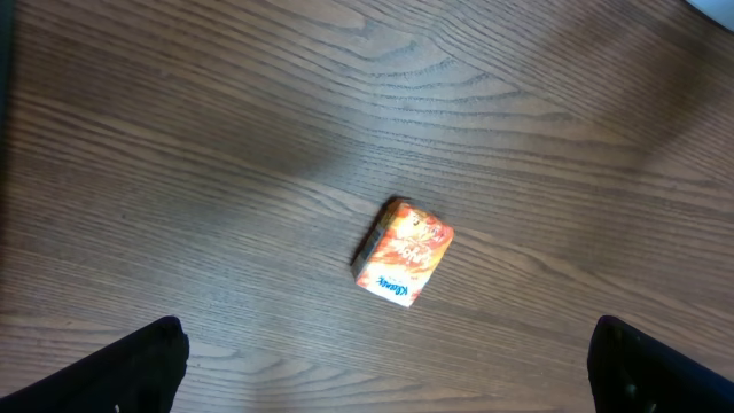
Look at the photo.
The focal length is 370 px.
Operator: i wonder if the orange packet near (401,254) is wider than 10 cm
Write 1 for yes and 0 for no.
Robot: 0
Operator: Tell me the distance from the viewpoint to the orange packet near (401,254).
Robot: around 11.3 in
